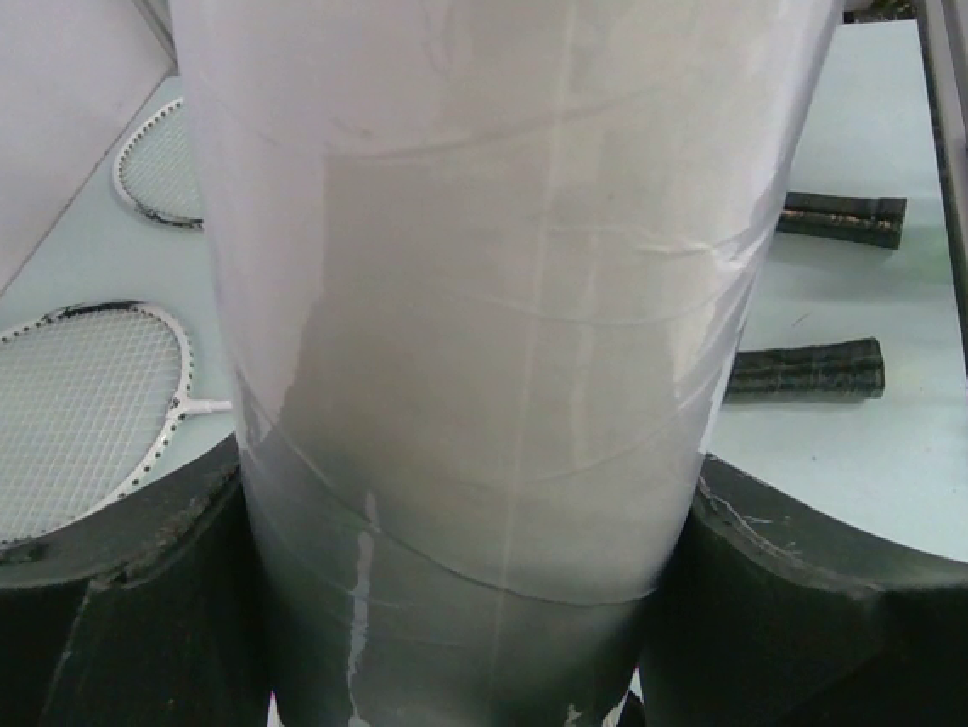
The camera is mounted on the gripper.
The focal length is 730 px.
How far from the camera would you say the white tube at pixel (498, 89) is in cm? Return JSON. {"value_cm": 5}
